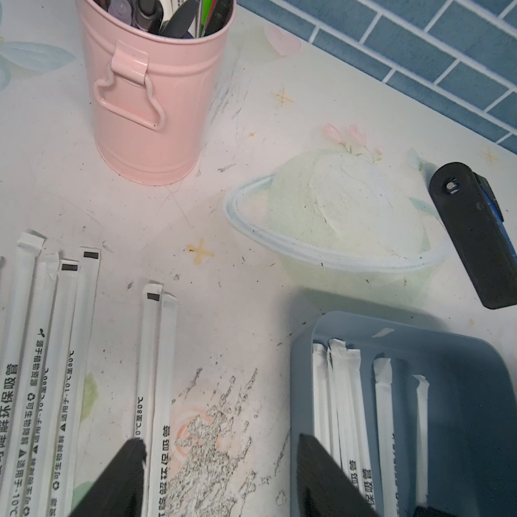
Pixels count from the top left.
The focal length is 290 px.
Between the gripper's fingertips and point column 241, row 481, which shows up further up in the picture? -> the gripper's fingertips
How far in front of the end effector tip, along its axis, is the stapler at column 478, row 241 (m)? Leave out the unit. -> 0.238
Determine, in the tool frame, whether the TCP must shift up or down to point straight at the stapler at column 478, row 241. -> down
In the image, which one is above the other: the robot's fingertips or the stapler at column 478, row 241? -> the stapler at column 478, row 241
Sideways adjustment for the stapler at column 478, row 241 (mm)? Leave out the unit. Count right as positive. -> 285
